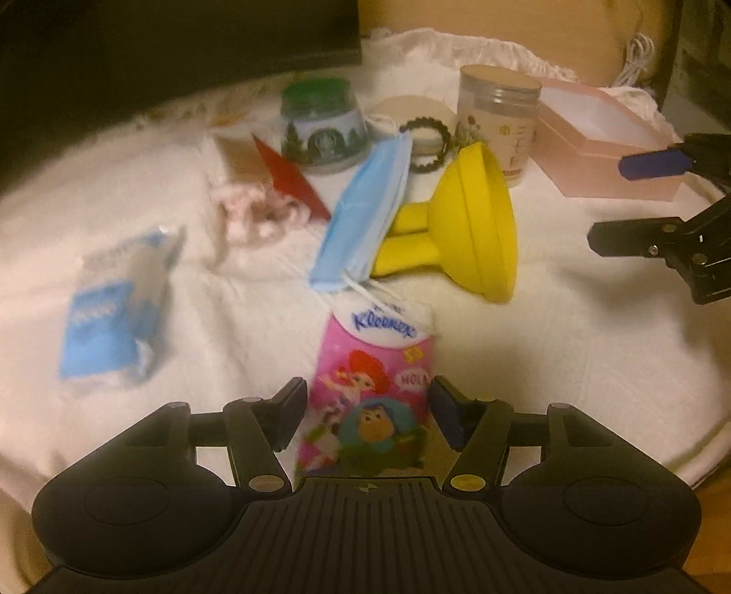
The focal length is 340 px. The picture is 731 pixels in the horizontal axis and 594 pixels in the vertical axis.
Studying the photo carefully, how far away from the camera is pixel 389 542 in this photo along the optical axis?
0.046 meters

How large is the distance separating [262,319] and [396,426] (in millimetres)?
114

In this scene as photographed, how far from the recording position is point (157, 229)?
0.213 metres

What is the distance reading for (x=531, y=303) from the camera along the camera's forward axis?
0.205 metres

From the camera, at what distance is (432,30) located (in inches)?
12.68

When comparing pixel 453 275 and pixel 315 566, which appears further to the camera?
pixel 453 275

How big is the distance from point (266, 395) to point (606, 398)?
19.5 cm

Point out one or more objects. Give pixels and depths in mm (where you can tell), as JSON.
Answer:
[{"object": "blue face mask", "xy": [361, 214], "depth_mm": 234}, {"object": "yellow funnel", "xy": [471, 219], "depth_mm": 160}, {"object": "pink Kleenex tissue pack", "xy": [373, 393]}, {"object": "blue-white tissue pack", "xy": [114, 310], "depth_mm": 161}, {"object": "pink scrunchie", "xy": [256, 214], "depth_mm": 232}]

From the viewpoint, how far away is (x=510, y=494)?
2.15 inches

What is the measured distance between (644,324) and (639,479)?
0.201 m

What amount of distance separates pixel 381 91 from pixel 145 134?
293 millimetres

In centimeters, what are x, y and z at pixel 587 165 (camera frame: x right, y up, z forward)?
(19.8, 12.6, 25.0)

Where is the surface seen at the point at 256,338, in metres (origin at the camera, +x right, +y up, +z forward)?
(-0.068, -0.021, 0.193)

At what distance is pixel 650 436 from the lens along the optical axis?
0.468 feet

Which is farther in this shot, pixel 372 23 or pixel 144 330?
pixel 372 23

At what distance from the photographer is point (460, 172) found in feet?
0.534

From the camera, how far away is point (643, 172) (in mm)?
169
